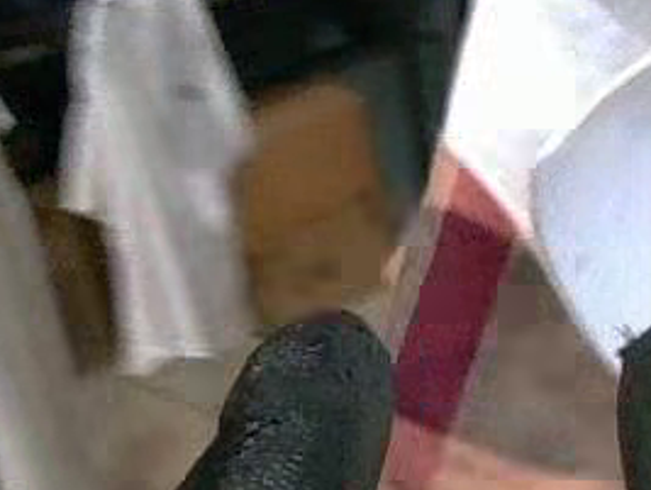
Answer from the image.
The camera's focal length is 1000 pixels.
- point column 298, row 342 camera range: 3.5 inches
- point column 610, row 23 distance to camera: 8.0 inches
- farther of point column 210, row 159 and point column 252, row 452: point column 210, row 159
